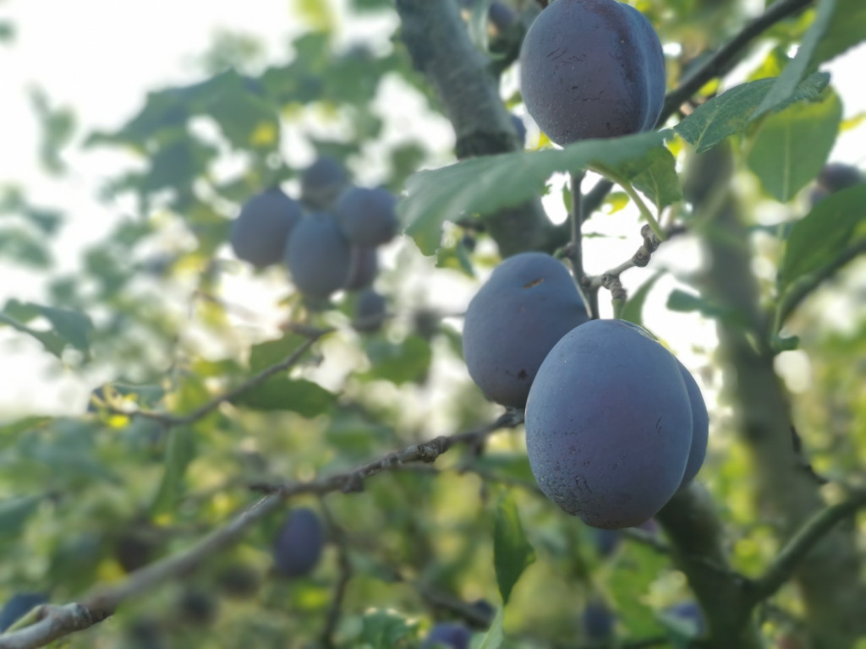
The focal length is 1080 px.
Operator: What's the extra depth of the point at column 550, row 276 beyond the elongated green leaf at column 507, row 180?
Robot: 8 cm
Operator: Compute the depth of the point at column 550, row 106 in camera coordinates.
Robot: 29 cm
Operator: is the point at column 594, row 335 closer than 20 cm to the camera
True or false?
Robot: false
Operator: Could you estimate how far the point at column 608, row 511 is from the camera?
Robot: 27 cm
